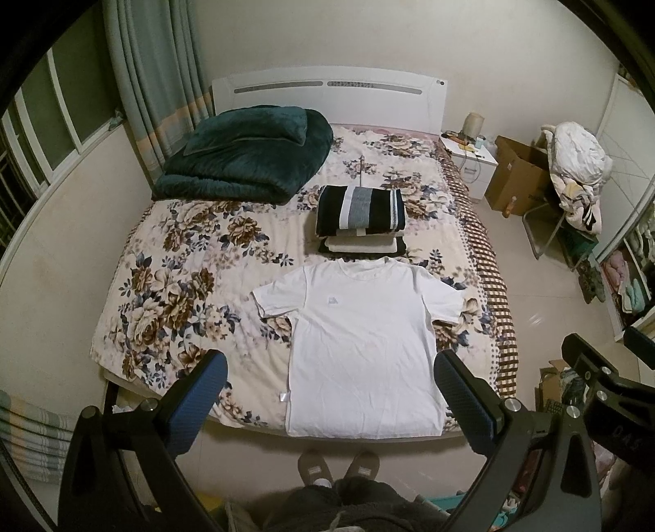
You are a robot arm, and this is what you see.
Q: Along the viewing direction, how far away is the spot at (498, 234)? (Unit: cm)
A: 185.1 cm
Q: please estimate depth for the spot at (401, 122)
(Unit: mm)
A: 1729 mm
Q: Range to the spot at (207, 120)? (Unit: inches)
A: 49.0 in
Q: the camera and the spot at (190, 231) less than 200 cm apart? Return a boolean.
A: True
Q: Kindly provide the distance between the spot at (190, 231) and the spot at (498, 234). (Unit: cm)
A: 231.0 cm
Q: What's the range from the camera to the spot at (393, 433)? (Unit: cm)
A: 66.8 cm
